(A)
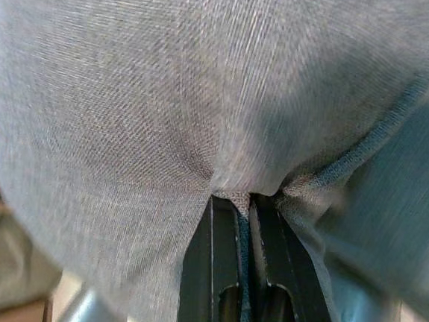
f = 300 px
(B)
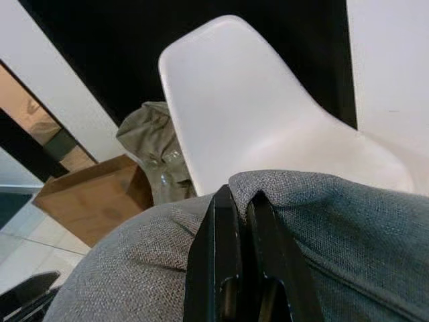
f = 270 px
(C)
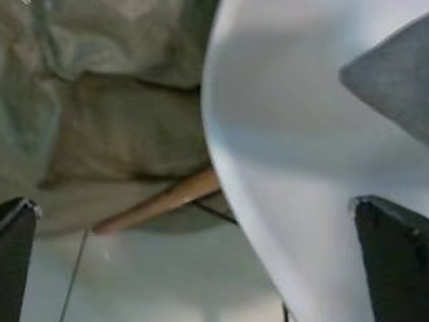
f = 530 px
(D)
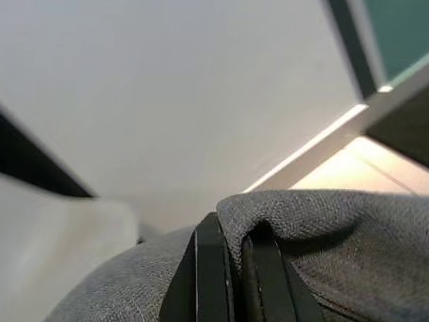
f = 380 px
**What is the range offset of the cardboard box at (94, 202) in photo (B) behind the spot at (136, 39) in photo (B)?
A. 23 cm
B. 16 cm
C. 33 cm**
A. 23 cm

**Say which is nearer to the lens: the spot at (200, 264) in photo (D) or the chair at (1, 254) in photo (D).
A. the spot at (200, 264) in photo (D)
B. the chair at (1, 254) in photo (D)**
A. the spot at (200, 264) in photo (D)

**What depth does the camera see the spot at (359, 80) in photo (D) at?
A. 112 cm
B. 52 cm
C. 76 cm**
A. 112 cm

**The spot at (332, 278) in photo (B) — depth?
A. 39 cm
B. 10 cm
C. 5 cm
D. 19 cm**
B. 10 cm

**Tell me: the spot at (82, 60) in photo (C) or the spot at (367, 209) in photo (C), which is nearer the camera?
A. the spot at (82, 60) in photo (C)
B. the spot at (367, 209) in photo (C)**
B. the spot at (367, 209) in photo (C)

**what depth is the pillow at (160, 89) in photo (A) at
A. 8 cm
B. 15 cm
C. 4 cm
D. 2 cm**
A. 8 cm

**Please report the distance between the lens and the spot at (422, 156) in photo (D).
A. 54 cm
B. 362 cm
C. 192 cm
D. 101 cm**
D. 101 cm

